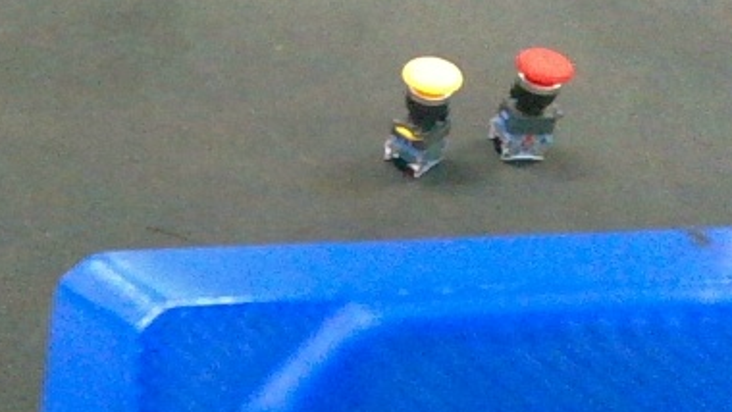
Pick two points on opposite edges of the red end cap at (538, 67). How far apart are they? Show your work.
True span ≈ 3.9 cm
Edges: (517, 67), (573, 67)
Apparent span = 573 - 517 = 56 px
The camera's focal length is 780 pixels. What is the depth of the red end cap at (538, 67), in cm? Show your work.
Depth = focal length * true span / apparent span = 780 * 3.9 / 56 = 54.3 cm
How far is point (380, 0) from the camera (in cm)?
77.3
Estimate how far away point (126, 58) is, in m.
0.665
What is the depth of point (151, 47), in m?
0.681
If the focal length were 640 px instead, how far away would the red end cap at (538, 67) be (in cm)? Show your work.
Depth = focal length * true span / apparent span = 640 * 3.9 / 56 = 44.6 cm
